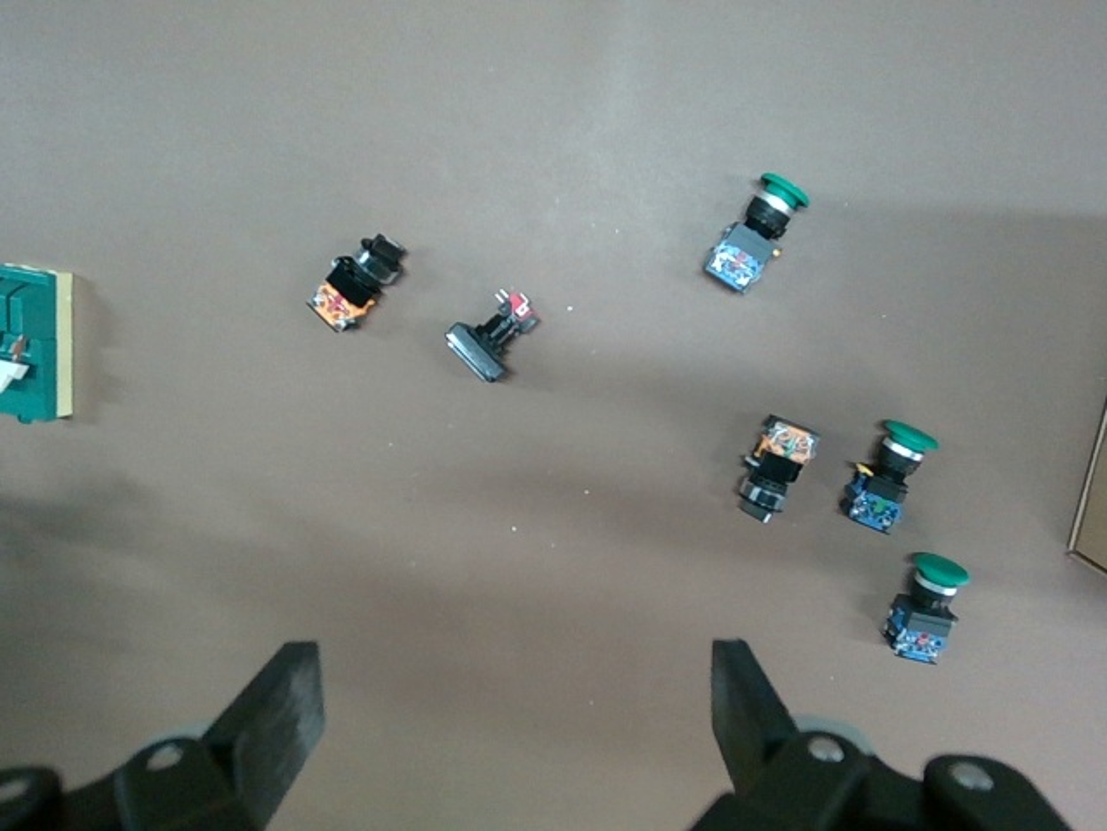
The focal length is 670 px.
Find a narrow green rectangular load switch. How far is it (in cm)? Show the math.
Location: (37, 298)
Opposite edges: (36, 269), (36, 419)
Size in the image = 419 - 269 = 150 px
True size ~ 12.1 cm
Depth = focal length * true size / size in the image = 670 * 12.1 / 150 = 54.0 cm
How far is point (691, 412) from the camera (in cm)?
51.9
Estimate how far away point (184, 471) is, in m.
0.571
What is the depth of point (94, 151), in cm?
51.8
